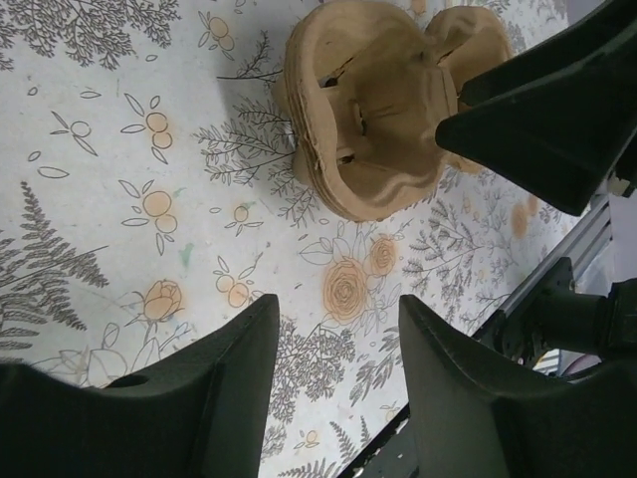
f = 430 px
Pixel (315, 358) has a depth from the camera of 0.259 meters.
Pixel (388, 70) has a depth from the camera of 0.250 meters.
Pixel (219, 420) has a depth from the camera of 0.078 meters.
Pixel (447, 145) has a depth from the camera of 0.214 meters.
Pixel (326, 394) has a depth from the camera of 0.265 meters.
